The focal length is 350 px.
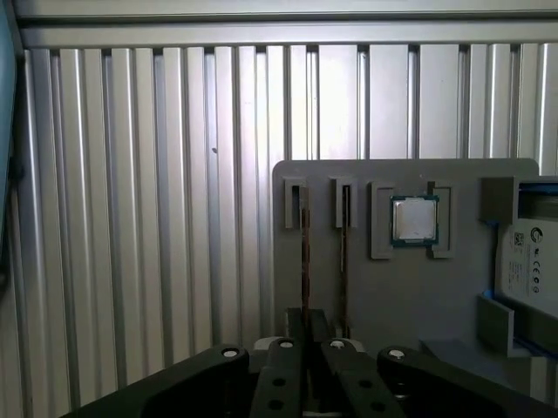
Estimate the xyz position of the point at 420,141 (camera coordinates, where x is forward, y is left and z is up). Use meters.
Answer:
(0.268, -0.110, 0.056)

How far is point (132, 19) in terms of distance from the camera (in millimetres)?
261

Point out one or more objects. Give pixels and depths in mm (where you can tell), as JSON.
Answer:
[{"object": "fixture", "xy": [411, 296], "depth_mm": 270}, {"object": "ram", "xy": [305, 262]}, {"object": "hard drive", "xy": [532, 253], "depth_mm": 226}, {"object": "processor chip", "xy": [414, 218], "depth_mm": 254}]

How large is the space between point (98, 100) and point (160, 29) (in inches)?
2.89

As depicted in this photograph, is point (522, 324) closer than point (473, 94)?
Yes

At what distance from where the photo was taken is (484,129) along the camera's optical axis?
0.268 meters

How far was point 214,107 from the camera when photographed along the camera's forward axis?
26.6 cm

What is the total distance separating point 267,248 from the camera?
0.273 metres

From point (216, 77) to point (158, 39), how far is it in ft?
0.175

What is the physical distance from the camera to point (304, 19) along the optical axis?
0.265 metres

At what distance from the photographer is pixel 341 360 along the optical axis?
105 millimetres

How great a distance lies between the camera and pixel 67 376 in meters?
0.280

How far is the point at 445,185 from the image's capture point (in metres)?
0.253

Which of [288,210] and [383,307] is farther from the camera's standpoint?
[383,307]

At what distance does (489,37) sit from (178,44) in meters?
0.240

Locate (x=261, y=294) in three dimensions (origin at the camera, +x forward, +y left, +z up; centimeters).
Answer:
(27.6, 1.4, -6.6)

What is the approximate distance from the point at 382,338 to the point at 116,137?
0.262m
